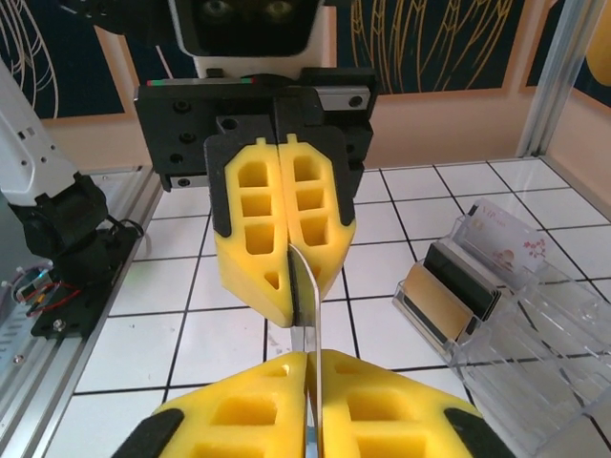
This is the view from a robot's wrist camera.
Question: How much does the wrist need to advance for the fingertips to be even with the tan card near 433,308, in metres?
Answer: Estimated 0.25 m.

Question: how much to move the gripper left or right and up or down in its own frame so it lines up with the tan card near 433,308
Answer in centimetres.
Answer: Go 13 cm to the right and 18 cm down.

